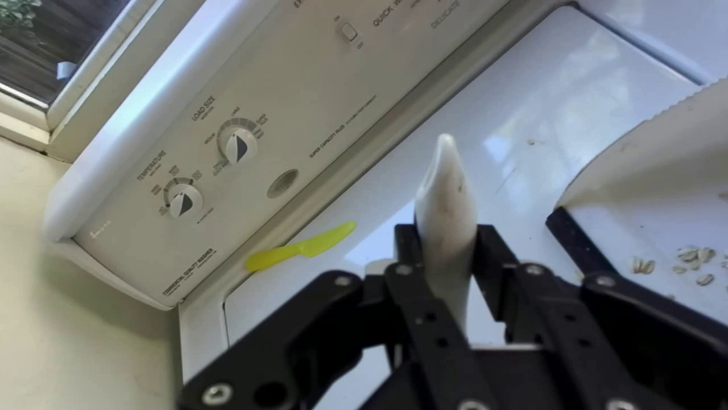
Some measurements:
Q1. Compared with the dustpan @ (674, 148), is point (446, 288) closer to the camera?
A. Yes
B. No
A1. A

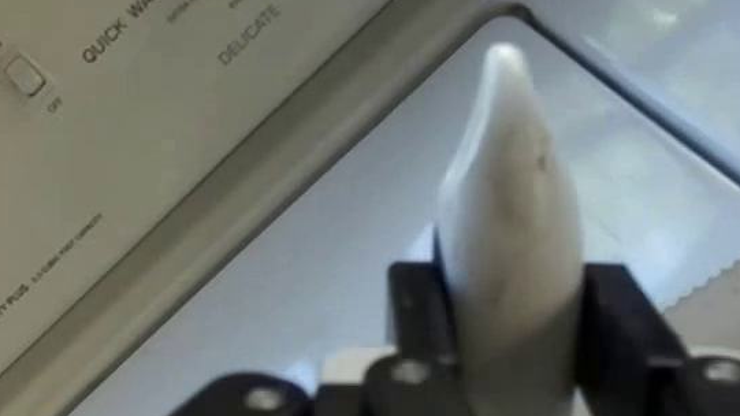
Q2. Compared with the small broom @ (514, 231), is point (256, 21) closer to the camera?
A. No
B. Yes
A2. A

